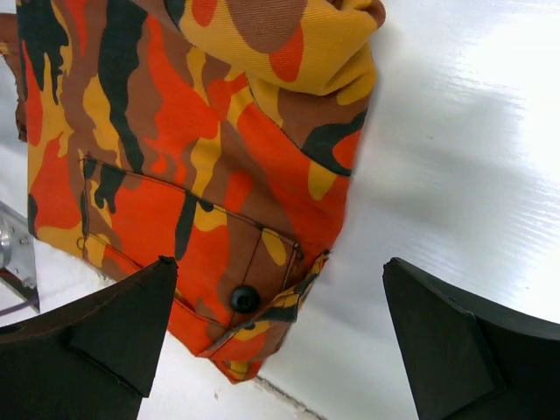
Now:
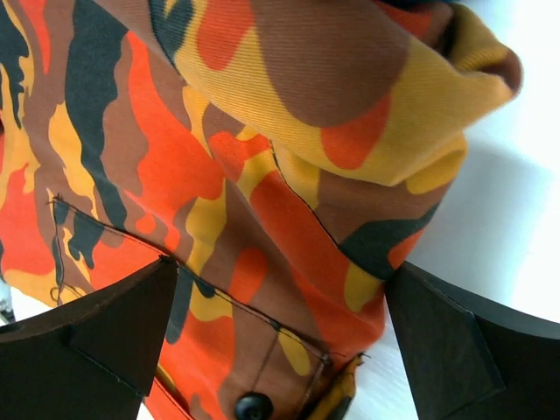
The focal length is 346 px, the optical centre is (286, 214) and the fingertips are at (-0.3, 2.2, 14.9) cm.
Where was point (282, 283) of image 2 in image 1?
[263, 191]
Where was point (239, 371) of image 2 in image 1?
[232, 268]
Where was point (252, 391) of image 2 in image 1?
[242, 284]
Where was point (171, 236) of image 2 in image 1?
[180, 171]
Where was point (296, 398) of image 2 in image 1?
[276, 284]
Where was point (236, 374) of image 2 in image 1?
[230, 271]
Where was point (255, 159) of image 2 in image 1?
[238, 94]
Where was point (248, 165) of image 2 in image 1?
[233, 100]
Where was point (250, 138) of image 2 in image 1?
[234, 79]
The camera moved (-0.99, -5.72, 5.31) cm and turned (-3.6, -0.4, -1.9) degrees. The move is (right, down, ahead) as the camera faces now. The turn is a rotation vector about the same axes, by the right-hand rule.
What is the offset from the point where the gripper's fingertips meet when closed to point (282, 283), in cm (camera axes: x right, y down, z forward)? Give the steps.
Match in image 1: (263, 191)
Lens distortion: small
With the camera's turn undone = (263, 191) rotated by (3.6, 0.4, 1.9) degrees = (266, 168)
Disparity in y = 168 - 283 = -115 px
Pixels from centre = 168 - 214 = -46 px
Depth = (focal length * move down - pixels from centre * move ahead) / disparity = (346 * (-5.72) - (-46) * 5.31) / (-115) = (-1979.12 - (-244.26)) / (-115) = -1734.86 / (-115) = 15.1 cm
Right of the camera = (x - centre x) * depth / focal length = (282 - 286) * 15.1 / 346 = -0.2 cm
Down from the camera = (y - centre y) * depth / focal length = (283 - 214) * 15.1 / 346 = 3.0 cm
From the fingertips = (right, down, depth) - fingertips = (-0.2, 3.0, 15.1) - (-0.3, 2.2, 14.9) = (0.1, 0.8, 0.2) cm
Between the fingers? yes
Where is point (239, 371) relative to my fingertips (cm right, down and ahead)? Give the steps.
Match in image 1: (232, 268)
Lens distortion: small
With the camera's turn undone = (232, 268) rotated by (3.6, 0.4, 1.9) degrees = (233, 244)
Disparity in y = 244 - 371 = -127 px
Pixels from centre = 244 - 214 = 30 px
Depth = (focal length * move down - pixels from centre * move ahead) / disparity = (346 * (-5.72) - 30 * 5.31) / (-127) = (-1979.12 - 159.3) / (-127) = -2138.42 / (-127) = 16.8 cm
Right of the camera = (x - centre x) * depth / focal length = (239 - 286) * 16.8 / 346 = -2.3 cm
Down from the camera = (y - centre y) * depth / focal length = (371 - 214) * 16.8 / 346 = 7.6 cm
From the fingertips = (right, down, depth) - fingertips = (-2.3, 7.6, 16.8) - (-0.3, 2.2, 14.9) = (-2.0, 5.4, 1.9) cm
Between the fingers? no
